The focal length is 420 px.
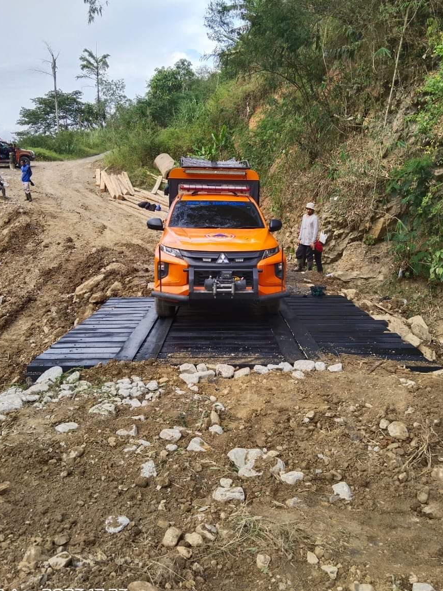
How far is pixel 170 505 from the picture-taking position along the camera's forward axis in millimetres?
2794

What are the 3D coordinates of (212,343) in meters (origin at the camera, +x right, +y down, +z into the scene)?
(-0.12, 0.62, 5.55)

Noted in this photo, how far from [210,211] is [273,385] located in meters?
3.36

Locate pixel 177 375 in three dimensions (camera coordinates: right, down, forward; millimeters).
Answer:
(-477, 874, 4619)

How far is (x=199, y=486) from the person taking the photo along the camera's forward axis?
9.75 ft

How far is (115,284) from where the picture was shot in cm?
868

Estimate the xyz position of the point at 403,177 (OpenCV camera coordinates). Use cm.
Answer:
(350, -227, 805)

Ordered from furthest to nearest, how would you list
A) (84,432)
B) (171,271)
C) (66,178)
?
1. (66,178)
2. (171,271)
3. (84,432)

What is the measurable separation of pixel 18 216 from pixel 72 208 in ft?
8.28

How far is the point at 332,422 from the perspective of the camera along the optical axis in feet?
12.4

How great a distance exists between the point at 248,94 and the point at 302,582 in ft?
67.9

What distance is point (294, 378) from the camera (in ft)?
15.0

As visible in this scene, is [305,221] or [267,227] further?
[305,221]

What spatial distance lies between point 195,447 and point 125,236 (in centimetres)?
1119

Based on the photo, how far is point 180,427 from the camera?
12.0ft

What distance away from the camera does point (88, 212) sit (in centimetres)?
1630

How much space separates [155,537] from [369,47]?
35.5 ft

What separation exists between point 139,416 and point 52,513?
122 cm

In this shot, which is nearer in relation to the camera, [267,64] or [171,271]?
[171,271]

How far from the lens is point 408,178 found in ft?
25.8

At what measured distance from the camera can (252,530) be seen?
255 cm

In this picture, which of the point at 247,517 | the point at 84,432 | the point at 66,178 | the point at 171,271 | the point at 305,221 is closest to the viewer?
the point at 247,517

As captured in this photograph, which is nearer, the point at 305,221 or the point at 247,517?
the point at 247,517
